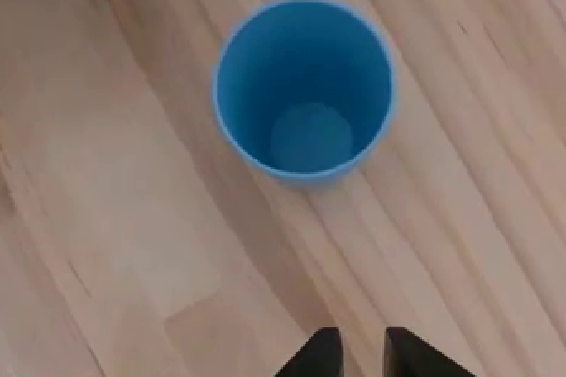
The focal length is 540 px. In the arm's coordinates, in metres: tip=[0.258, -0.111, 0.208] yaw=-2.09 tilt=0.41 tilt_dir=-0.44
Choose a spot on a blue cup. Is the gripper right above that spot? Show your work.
Blue cup: pixel (306, 80)
Where the gripper would land: (348, 305)
Offset right in the image ~ -0.025 m
Offset up in the image ~ 0.128 m
Image right, in the arm's axes = (cos(yaw), sin(yaw)) = (cos(-2.09), sin(-2.09)) = (-0.496, -0.868)
Image up, in the arm's axes = (-sin(yaw), cos(yaw)) = (0.868, -0.496)
Move = offset right * image right + offset up * image up = -0.025 * (-0.496, -0.868) + 0.128 * (0.868, -0.496) = (0.124, -0.042) m
Target = tip + move = (0.258, -0.111) + (0.124, -0.042) = (0.382, -0.153) m
Length of the move = sqrt(0.124**2 + (-0.042)**2) = 0.131 m
Lined up (within 0.02 m)? 0.131 >= 0.02, so no
